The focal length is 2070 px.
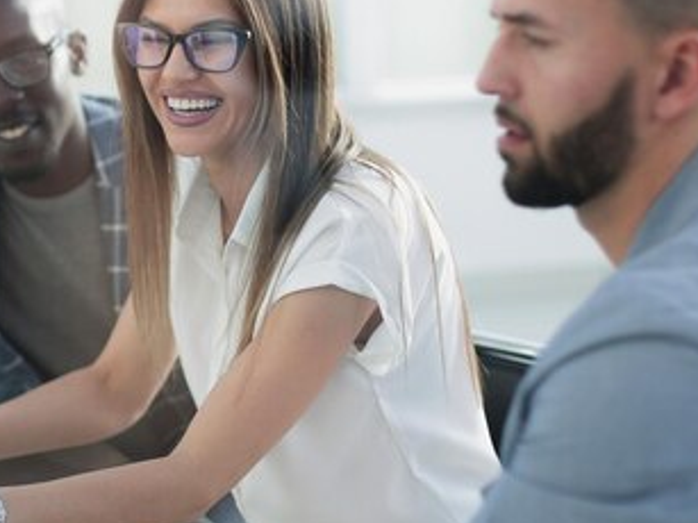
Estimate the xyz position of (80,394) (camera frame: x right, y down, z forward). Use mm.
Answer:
(-323, 160, 2475)

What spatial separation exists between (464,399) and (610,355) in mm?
843

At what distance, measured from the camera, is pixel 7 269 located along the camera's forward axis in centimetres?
287

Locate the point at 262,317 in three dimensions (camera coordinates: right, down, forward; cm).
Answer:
(-9, 6, 205)

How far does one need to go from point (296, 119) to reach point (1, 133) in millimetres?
716

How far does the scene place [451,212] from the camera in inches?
264

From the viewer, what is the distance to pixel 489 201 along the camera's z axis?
6.75 m

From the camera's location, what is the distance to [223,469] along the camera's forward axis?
201cm

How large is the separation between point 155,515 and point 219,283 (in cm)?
32

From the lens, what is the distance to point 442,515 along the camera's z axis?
2085mm

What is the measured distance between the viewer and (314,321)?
198 cm

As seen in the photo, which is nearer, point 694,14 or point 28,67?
point 694,14

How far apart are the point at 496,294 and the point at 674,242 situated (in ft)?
17.7

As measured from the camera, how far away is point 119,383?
8.13ft

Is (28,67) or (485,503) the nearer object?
(485,503)

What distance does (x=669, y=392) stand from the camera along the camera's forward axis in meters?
1.28

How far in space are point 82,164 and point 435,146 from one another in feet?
12.6

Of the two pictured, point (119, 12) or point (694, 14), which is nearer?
point (694, 14)

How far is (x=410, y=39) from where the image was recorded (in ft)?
22.3

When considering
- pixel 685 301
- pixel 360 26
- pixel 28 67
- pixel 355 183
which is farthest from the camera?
pixel 360 26

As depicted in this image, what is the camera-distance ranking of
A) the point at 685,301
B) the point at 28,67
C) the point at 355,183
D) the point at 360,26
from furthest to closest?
the point at 360,26
the point at 28,67
the point at 355,183
the point at 685,301

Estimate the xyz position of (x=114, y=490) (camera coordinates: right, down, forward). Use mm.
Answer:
(-233, 228, 2049)

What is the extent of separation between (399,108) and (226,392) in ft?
15.2
